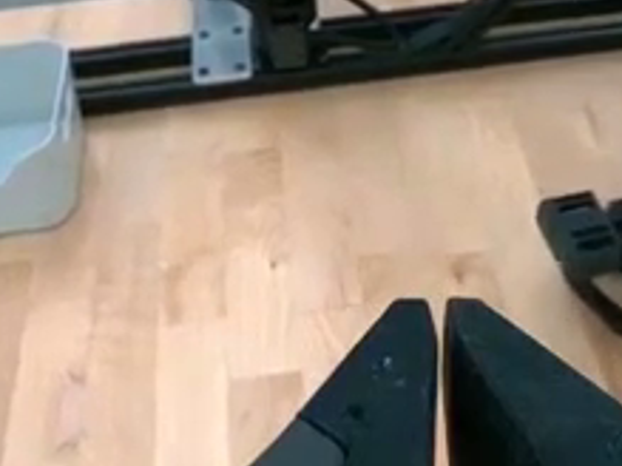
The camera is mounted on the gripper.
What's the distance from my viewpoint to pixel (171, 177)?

730 mm.

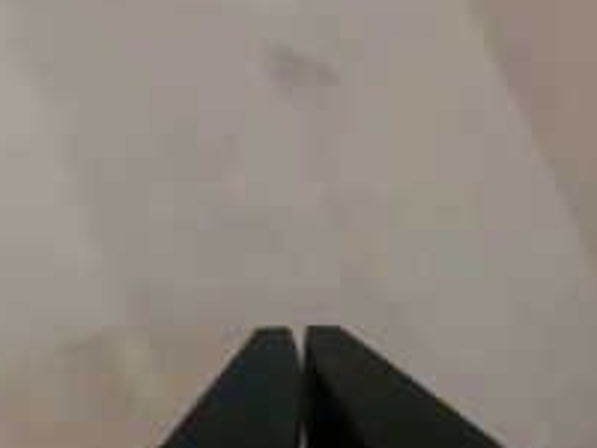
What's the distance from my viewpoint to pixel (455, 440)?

78 mm.

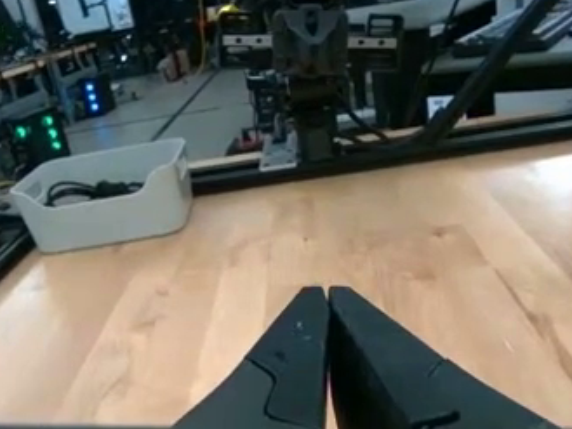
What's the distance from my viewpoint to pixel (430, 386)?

67 mm.

